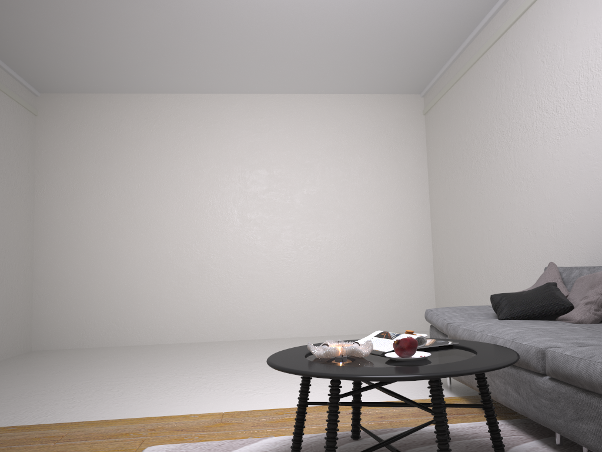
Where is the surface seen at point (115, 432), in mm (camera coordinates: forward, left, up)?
(2636, 1044, -1040)

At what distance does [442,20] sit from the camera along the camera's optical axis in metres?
5.12

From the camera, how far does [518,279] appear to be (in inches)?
183

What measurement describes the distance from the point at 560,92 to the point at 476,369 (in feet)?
9.99

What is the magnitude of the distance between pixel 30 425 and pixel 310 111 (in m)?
5.13

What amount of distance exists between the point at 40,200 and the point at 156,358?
275 cm

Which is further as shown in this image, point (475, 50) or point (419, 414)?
point (475, 50)

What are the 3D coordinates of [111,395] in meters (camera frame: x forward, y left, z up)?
(3.58, 1.45, -1.16)

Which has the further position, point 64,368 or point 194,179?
point 194,179

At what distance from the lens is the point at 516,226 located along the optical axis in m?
4.66

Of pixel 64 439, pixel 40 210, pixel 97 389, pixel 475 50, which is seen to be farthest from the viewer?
pixel 40 210

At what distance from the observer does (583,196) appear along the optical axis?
3681mm

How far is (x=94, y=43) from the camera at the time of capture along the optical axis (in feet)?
17.4

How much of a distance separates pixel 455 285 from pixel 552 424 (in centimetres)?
421

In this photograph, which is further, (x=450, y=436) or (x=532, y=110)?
(x=532, y=110)

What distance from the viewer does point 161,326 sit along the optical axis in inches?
256

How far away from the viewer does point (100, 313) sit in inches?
254

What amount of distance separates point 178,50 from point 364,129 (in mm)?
2645

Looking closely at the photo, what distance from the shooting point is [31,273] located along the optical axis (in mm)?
6350

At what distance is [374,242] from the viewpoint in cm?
691

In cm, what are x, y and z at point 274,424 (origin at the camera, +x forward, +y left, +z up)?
(266, 24, -101)

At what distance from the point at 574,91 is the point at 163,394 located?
3.60 meters

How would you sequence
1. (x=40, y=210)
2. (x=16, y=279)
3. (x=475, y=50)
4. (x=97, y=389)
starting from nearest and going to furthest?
(x=97, y=389)
(x=475, y=50)
(x=16, y=279)
(x=40, y=210)
